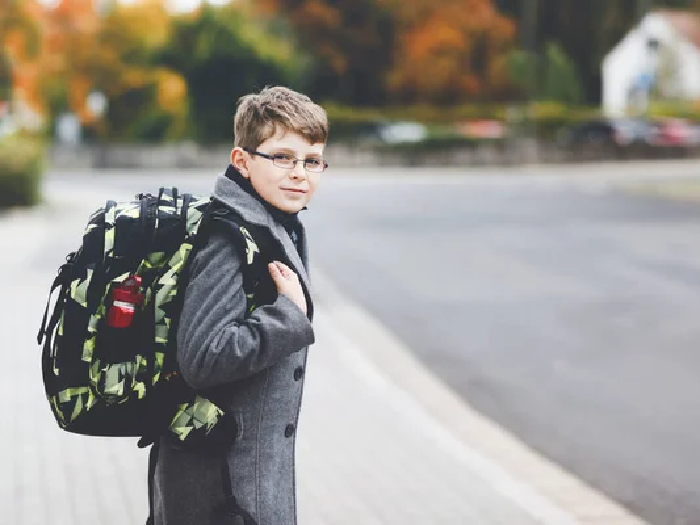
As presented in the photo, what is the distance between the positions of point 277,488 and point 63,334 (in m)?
0.64

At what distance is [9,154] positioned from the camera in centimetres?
2146

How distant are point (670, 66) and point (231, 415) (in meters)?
56.7

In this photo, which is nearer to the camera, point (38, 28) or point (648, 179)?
point (648, 179)

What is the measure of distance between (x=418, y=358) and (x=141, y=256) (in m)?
6.48

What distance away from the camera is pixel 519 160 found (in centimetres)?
4017

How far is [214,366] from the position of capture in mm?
2650

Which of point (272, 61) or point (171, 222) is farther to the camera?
point (272, 61)

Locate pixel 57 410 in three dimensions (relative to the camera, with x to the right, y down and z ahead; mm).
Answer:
(-657, 331, 2726)

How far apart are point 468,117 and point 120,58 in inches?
588

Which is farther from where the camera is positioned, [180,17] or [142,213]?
[180,17]

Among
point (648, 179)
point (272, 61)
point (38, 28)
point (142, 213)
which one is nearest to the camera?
point (142, 213)

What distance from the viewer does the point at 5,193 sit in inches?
845

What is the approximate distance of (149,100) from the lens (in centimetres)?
4304

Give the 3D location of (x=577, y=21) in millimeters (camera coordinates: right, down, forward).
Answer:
(12317, -13065, 66088)

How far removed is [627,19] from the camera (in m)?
69.7

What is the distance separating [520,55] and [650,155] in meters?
10.6

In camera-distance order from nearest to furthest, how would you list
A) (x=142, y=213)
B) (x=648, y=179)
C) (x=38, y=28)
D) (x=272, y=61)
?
(x=142, y=213), (x=648, y=179), (x=272, y=61), (x=38, y=28)

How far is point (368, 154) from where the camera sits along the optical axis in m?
40.9

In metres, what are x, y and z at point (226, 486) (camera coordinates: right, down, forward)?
(-0.28, 0.51, 2.79)

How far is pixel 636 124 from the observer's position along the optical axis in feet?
140

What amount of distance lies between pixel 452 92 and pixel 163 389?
169ft

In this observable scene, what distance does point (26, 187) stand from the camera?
21.8 m
